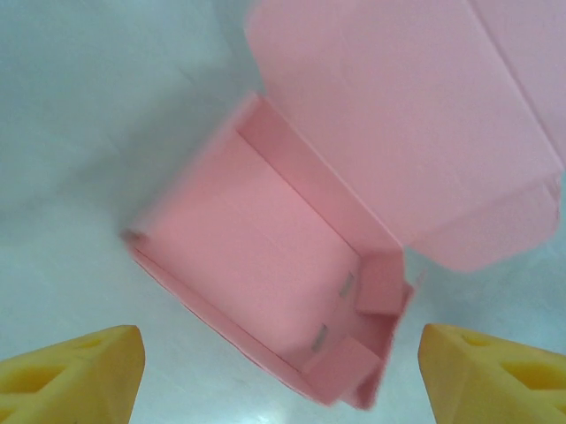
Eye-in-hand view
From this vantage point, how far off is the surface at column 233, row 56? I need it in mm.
235 mm.
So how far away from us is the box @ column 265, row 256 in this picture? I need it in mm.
233 mm.
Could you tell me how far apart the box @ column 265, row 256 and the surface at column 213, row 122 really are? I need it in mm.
94 mm.
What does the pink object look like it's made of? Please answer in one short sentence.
It looks like it's made of thin folded cardboard.
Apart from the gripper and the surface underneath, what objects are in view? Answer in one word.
Box
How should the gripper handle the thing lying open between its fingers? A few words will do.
Grip a side wall gently
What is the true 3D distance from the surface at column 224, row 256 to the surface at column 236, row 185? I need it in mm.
47 mm.
